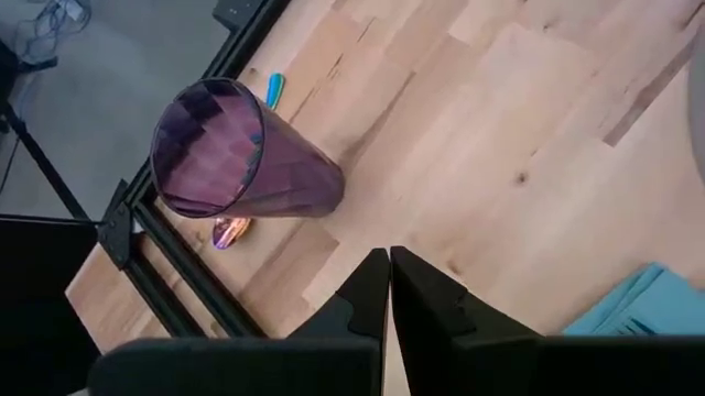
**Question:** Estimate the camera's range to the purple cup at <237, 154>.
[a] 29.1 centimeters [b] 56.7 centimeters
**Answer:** [a] 29.1 centimeters

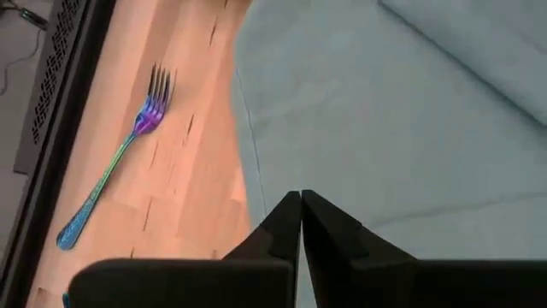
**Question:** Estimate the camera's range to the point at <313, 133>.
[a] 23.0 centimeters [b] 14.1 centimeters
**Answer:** [a] 23.0 centimeters

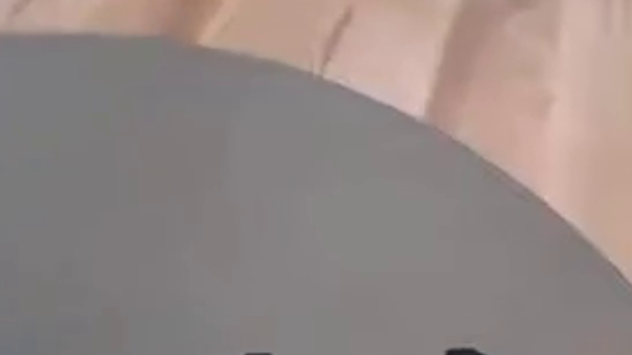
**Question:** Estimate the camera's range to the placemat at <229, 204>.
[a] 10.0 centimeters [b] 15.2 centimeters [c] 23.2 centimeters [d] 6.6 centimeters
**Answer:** [c] 23.2 centimeters

